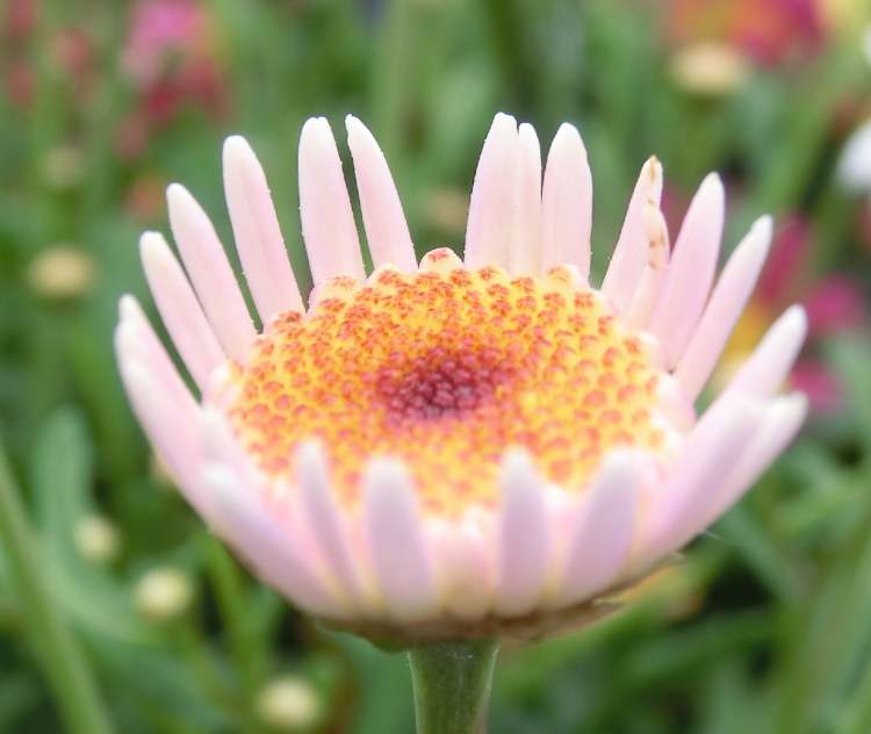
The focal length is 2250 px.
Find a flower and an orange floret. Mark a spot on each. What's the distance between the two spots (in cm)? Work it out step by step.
Flower: pixel (455, 388), depth: about 8.9 cm
Orange floret: pixel (446, 380), depth: about 8.9 cm
Difference in the image plane: about 0.0 cm
Depth difference = 8.9 - 8.9 = 0.0 cm
Straight-line distance = sqrt(difference in the image plane^2 + depth difference^2) = sqrt(0.0^2 + 0.0^2) = 0.0 cm
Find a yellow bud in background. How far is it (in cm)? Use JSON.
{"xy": [710, 69], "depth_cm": 18.1}
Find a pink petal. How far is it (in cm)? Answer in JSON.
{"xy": [690, 271], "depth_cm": 8.9}
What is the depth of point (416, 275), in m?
0.10
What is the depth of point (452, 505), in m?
0.08
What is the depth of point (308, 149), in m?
0.09
